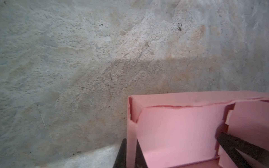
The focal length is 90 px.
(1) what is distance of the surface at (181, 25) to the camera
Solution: About 144 millimeters
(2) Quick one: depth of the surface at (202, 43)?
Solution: About 155 millimeters
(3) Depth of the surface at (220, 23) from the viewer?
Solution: About 164 millimeters
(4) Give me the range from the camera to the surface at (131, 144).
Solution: About 81 millimeters
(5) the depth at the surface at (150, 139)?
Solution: About 113 millimeters
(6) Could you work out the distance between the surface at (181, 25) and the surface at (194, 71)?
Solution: About 71 millimeters
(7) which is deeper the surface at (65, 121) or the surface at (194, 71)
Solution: The surface at (194, 71)
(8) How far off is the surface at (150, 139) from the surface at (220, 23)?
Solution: About 218 millimeters
